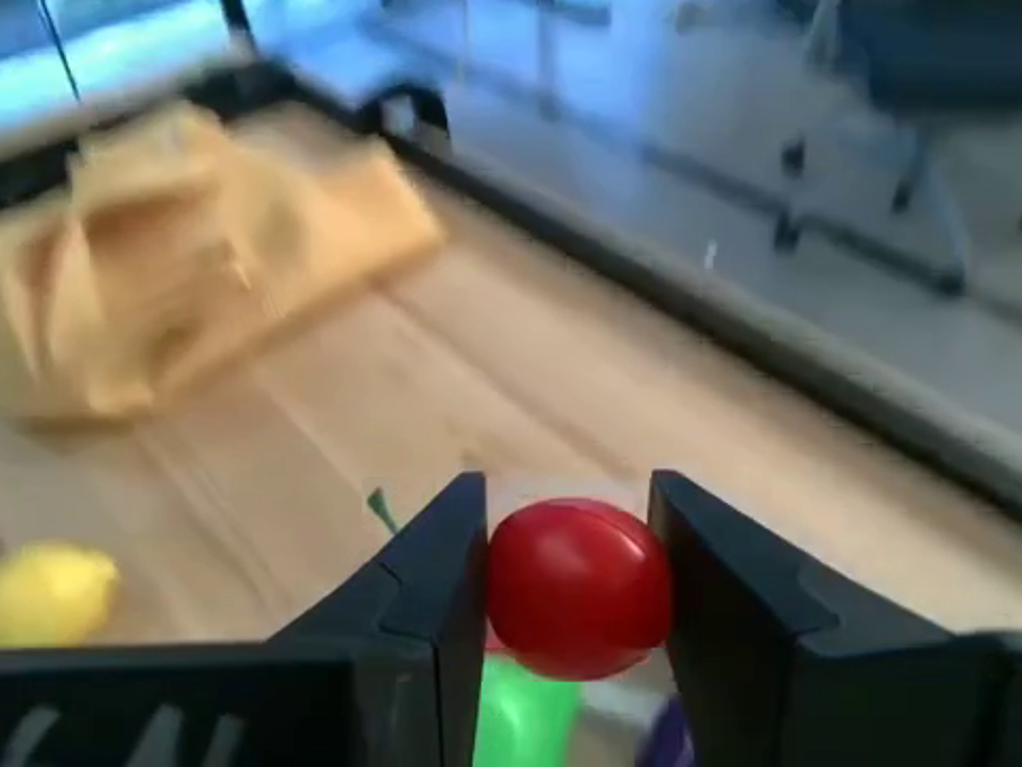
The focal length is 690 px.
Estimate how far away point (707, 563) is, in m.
0.078
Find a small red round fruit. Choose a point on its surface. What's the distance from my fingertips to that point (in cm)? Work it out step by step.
Where the fingertips would meet: at (577, 506), depth: about 10.9 cm
Small red round fruit: at (580, 586), depth: about 8.6 cm
Forward = object depth - fingertip depth = 8.6 - 10.9 = -2.3 cm
Right of the fingertips: about -0.2 cm
Down from the fingertips: about 0.6 cm
Distance = sqrt(forward^2 + right^2 + down^2) = sqrt((-2.3)^2 + (-0.2)^2 + 0.6^2) = 2.4 cm
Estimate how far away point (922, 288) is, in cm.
180.4
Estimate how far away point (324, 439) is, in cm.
35.3
